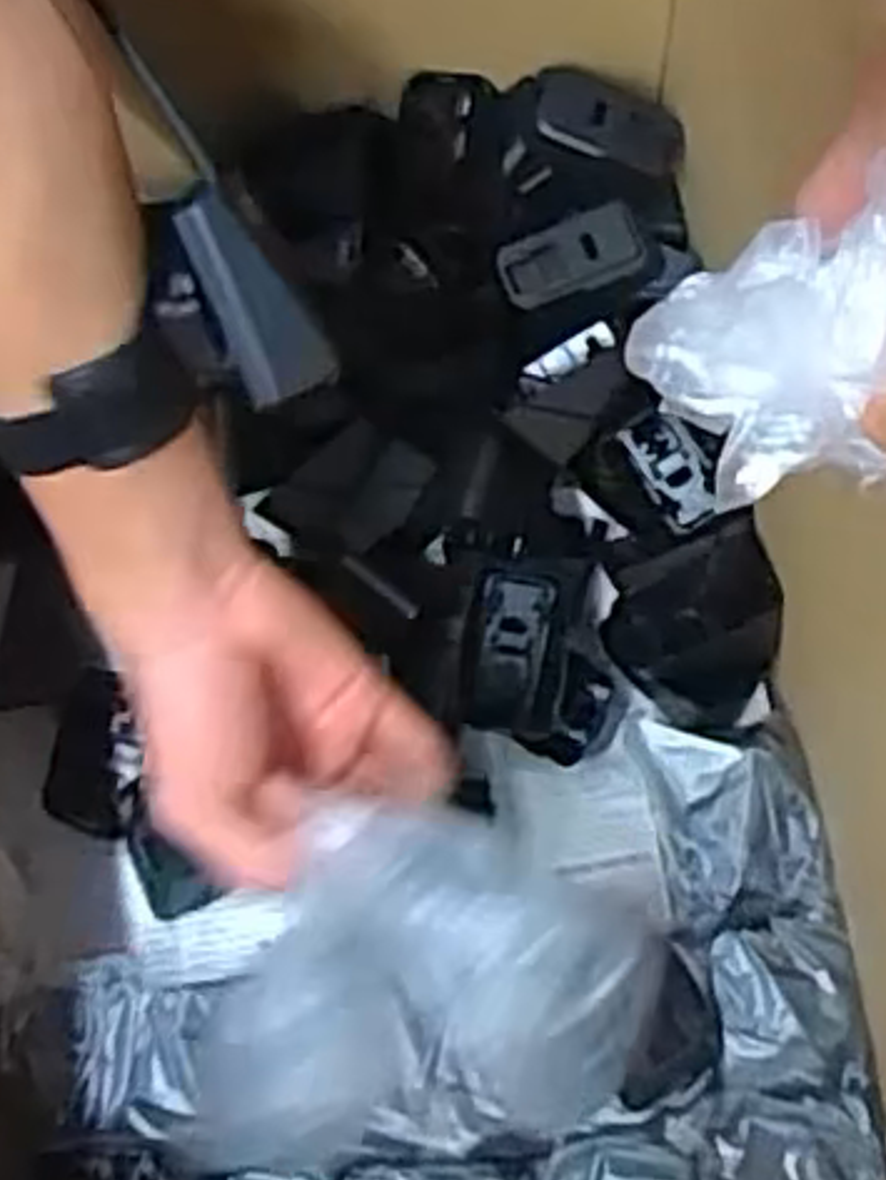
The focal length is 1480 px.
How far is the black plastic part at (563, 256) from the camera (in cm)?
68.6
